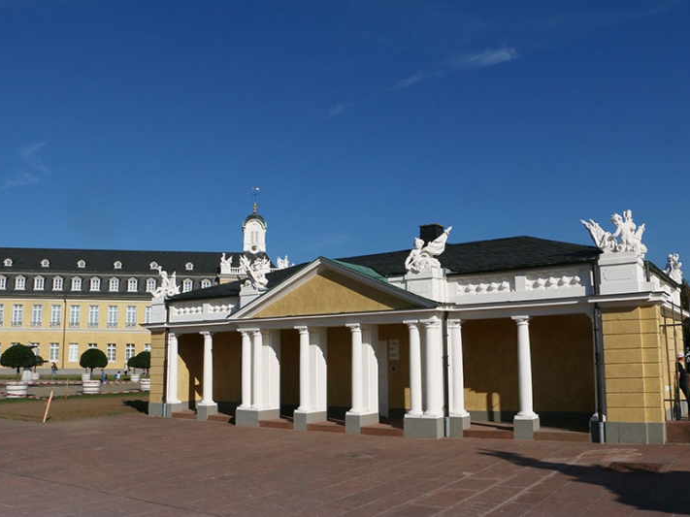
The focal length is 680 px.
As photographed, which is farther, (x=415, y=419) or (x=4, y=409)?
(x=4, y=409)

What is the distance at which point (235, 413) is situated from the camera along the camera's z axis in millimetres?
22787

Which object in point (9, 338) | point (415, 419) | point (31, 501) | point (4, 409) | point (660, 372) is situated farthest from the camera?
point (9, 338)

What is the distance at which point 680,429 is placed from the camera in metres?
15.0

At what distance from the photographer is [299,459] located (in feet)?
49.1

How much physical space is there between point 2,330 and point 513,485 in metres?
71.8

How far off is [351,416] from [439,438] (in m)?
2.77

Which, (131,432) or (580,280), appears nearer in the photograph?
(580,280)

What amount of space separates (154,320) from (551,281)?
15893mm

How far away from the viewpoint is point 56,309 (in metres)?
72.8

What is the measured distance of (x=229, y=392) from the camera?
84.5 ft

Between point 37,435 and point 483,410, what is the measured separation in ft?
43.3

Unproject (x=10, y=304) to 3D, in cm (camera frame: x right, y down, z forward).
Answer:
(-3517, 480, 7191)

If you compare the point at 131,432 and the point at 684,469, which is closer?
the point at 684,469

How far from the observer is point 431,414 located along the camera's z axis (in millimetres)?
17978

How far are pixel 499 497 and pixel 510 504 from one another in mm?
556

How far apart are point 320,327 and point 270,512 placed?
11.4 m

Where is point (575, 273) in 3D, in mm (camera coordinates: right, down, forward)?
(5772, 367, 16813)

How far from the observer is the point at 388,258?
77.8ft

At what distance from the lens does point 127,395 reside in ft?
124

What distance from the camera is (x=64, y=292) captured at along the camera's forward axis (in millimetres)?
72903

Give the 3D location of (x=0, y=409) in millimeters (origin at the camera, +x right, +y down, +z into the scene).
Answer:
(-14338, 6306, 28495)

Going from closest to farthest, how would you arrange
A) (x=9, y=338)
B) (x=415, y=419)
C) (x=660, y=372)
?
(x=660, y=372) → (x=415, y=419) → (x=9, y=338)
